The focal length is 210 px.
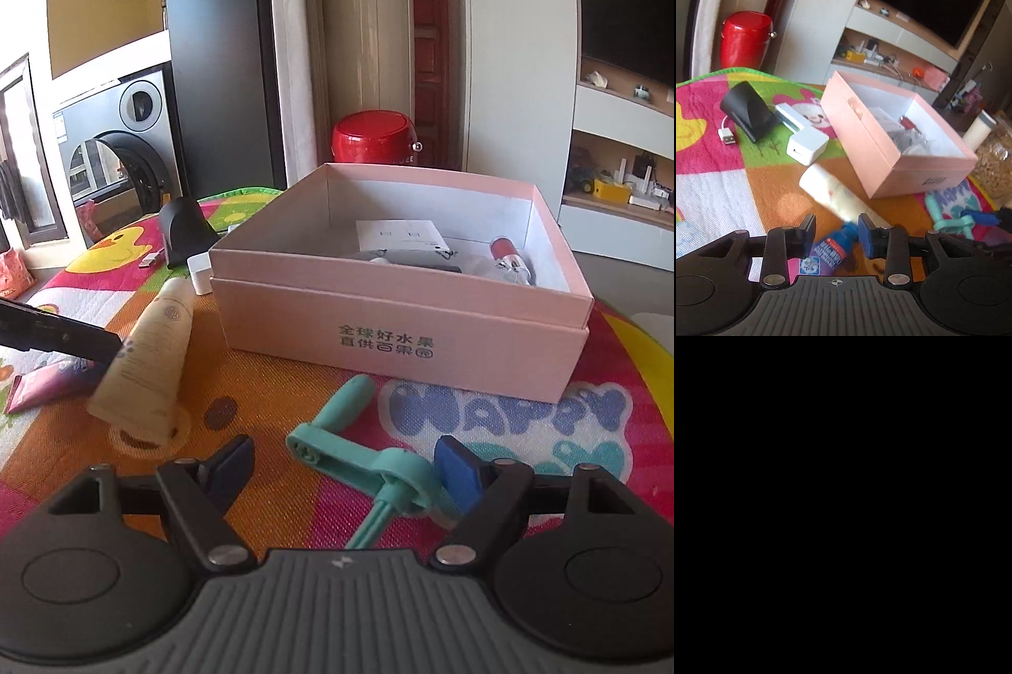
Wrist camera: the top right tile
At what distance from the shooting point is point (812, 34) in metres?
1.323

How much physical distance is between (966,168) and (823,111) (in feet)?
0.806

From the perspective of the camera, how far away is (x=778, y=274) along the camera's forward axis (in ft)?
0.206

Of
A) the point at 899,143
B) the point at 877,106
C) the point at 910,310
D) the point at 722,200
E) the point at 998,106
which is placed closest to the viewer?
the point at 910,310

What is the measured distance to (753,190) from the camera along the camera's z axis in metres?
0.186

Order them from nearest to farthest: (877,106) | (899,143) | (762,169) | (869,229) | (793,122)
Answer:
(869,229)
(762,169)
(793,122)
(899,143)
(877,106)

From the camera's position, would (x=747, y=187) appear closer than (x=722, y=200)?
No

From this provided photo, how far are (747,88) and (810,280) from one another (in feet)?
0.759

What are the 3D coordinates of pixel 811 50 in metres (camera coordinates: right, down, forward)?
(-0.236, -0.889, 1.412)

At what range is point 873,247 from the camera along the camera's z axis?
100mm

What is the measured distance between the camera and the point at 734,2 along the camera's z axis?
0.790m

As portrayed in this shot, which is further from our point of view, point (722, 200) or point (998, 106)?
point (998, 106)

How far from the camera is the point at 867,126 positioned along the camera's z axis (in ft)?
0.783

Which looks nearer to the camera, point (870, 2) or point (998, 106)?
point (870, 2)

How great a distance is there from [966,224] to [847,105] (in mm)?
221

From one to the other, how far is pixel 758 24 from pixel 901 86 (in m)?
1.725

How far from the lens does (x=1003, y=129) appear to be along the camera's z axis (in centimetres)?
56.9

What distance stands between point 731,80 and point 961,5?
2.638 metres

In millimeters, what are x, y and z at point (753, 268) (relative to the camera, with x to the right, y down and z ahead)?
(-67, 76, 137)

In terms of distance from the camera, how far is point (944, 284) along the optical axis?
55 mm

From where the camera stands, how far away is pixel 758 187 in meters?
0.190

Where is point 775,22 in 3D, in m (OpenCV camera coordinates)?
(-0.506, -1.092, 1.261)

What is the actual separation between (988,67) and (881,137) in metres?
3.833
